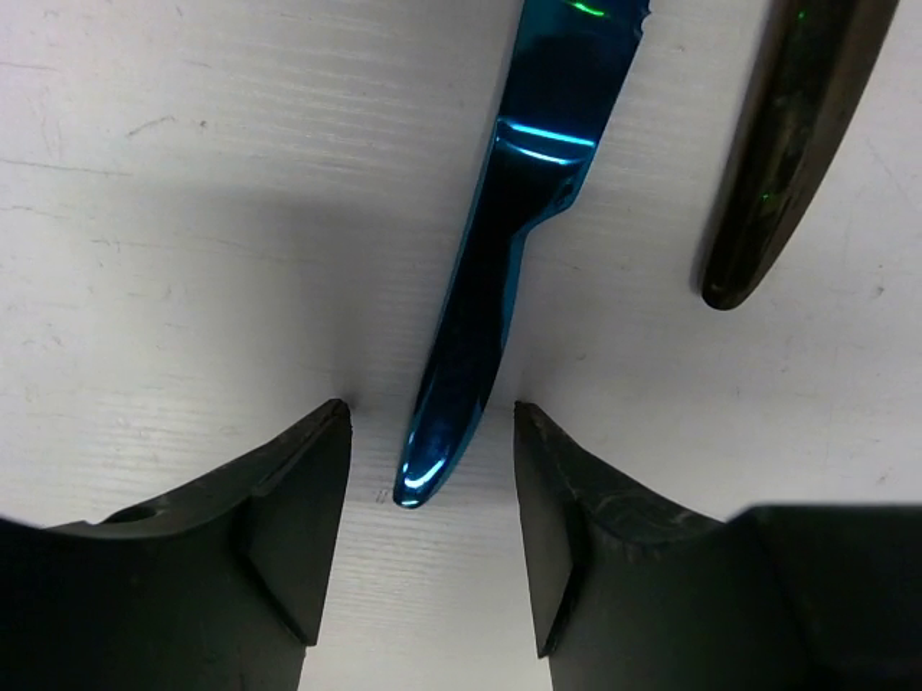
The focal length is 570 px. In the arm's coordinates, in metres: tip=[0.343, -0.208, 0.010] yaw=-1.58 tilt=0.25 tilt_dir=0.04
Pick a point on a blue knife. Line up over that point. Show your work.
Blue knife: at (574, 49)
Spot straight below the gripper: (429, 414)
Error right in the picture ≈ 0.026 m
Error up in the picture ≈ 0.087 m
Picture right, in the arm's axes = (cos(yaw), sin(yaw)) = (cos(-1.58), sin(-1.58)) = (-0.009, -1.000)
Picture up, in the arm's axes = (-sin(yaw), cos(yaw)) = (1.000, -0.009)
Move = error right × picture right + error up × picture up = 0.026 × (-0.009, -1.000) + 0.087 × (1.000, -0.009) = (0.087, -0.027) m
New position = tip + move = (0.343, -0.208) + (0.087, -0.027) = (0.430, -0.235) m
Distance to move = √(0.087² + (-0.027)²) = 0.091 m
Already lined up (within 0.02 m)? 0.091 ≥ 0.02, so no
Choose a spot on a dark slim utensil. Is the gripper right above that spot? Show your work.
Dark slim utensil: at (821, 43)
Spot straight below the gripper: (429, 414)
Error right in the picture ≈ 0.064 m
Error up in the picture ≈ 0.089 m
Picture right, in the arm's axes = (cos(yaw), sin(yaw)) = (cos(-1.58), sin(-1.58)) = (-0.009, -1.000)
Picture up, in the arm's axes = (-sin(yaw), cos(yaw)) = (1.000, -0.009)
Move = error right × picture right + error up × picture up = 0.064 × (-0.009, -1.000) + 0.089 × (1.000, -0.009) = (0.088, -0.065) m
New position = tip + move = (0.343, -0.208) + (0.088, -0.065) = (0.431, -0.273) m
Distance to move = √(0.088² + (-0.065)²) = 0.109 m
Lined up (within 0.02 m)? 0.109 ≥ 0.02, so no
